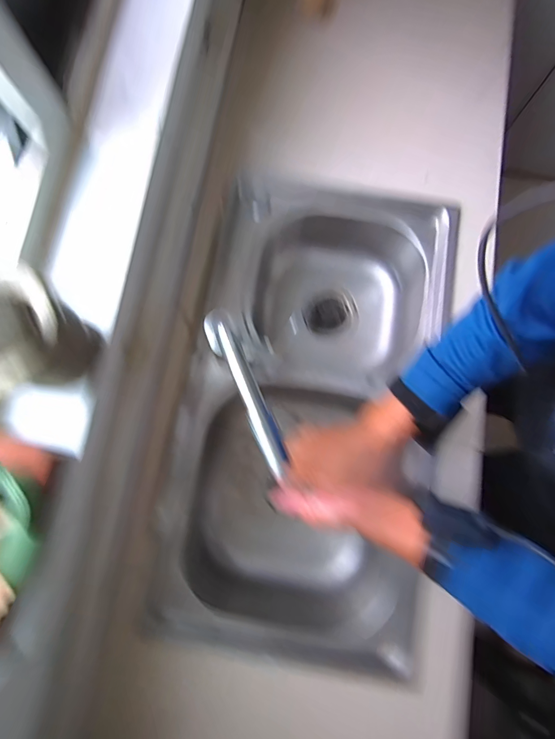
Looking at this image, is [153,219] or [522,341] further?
[153,219]

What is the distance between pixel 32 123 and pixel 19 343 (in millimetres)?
259

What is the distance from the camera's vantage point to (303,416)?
2.357 feet

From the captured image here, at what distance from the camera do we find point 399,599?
54.7cm

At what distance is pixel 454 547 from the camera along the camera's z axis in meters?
0.380

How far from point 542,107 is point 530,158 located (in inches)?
6.69

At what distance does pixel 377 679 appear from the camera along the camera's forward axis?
0.507m

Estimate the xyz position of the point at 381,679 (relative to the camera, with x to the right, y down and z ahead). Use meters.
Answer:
(0.147, 0.439, 0.506)

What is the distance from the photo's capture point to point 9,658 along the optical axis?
13.35 inches

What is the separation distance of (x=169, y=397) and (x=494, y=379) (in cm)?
47.8

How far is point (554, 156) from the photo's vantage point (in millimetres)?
1251

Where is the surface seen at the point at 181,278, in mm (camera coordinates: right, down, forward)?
(-172, -163, 639)

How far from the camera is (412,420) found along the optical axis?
1.345 ft

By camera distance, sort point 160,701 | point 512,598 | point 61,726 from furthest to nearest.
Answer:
point 160,701
point 61,726
point 512,598

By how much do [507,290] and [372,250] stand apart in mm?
418

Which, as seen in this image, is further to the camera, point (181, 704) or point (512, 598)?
point (181, 704)

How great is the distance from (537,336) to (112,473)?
1.725 feet

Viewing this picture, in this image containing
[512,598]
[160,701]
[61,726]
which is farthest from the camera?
[160,701]

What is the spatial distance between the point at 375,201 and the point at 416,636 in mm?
688

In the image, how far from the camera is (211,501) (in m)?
0.684

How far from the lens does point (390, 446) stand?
0.422 m

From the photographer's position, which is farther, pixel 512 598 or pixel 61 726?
pixel 61 726

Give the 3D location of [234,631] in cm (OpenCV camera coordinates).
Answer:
(-6.2, 38.0, 51.9)
